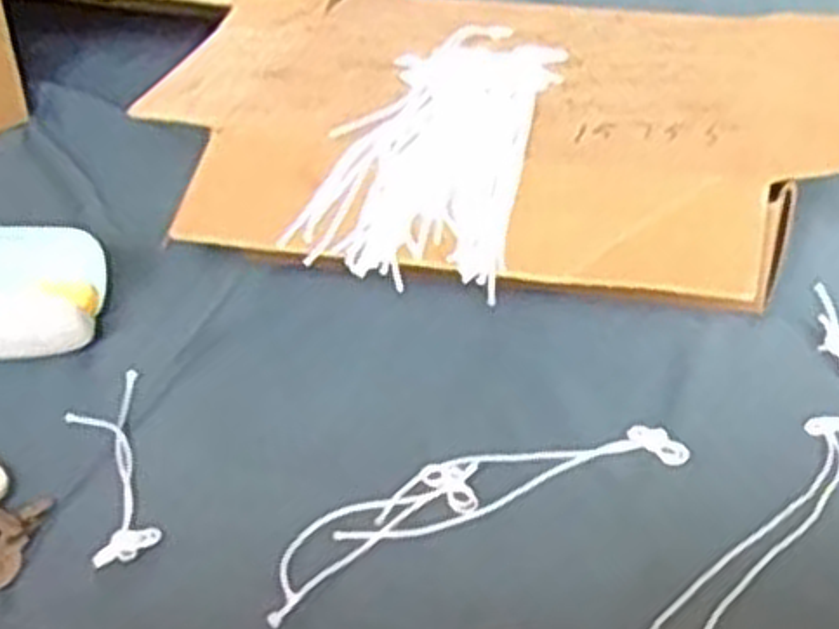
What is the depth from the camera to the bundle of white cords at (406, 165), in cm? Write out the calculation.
Edges: (475, 26), (396, 291)
Actual size across the line of sight ≈ 16.5 cm
Size in the image = √((475 − 396)² + (291 − 26)²) = 277 px
Focal length ≈ 1210 px
Distance = focal length × actual size / size in the image = 1210 × 16.5 / 277 = 72.1 cm
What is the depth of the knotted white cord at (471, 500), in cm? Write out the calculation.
Edges: (266, 617), (686, 447)
Actual size across the line of sight ≈ 21.5 cm
Size in the image = √((686 − 266)² + (617 − 447)²) = 453 px
Distance = focal length × actual size / size in the image = 1210 × 21.5 / 453 = 57.4 cm
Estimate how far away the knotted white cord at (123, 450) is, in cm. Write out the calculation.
Edges: (124, 373), (150, 550)
Actual size across the line of sight ≈ 9.0 cm
Size in the image = √((150 − 124)² + (550 − 373)²) = 179 px
Distance = focal length × actual size / size in the image = 1210 × 9.0 / 179 = 60.8 cm
